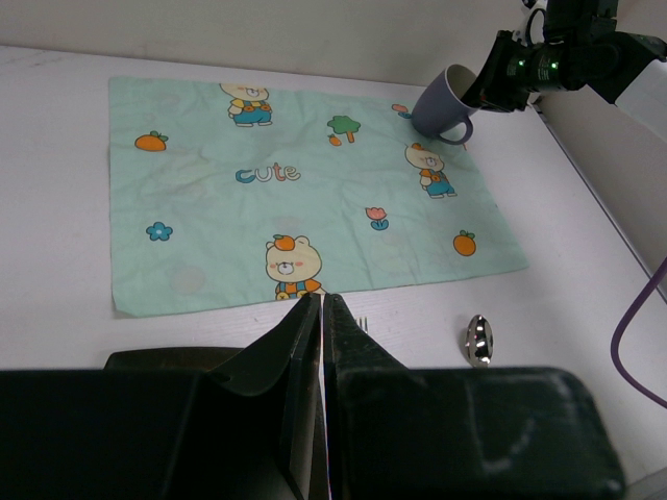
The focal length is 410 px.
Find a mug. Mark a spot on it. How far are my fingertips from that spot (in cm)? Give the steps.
Where the fingertips would meet: at (320, 300), depth: about 14.9 cm
Mug: at (439, 111), depth: about 64.0 cm
Forward = object depth - fingertip depth = 64.0 - 14.9 = 49.1 cm
Right of the fingertips: about 16.8 cm
Down from the fingertips: about -24.3 cm
Total distance = sqrt(forward^2 + right^2 + down^2) = sqrt(49.1^2 + 16.8^2 + (-24.3)^2) = 57.3 cm
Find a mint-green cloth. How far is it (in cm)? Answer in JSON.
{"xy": [195, 218], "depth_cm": 47.6}
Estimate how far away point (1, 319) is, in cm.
36.3
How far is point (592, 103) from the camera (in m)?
0.82
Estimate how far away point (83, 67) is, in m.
0.54
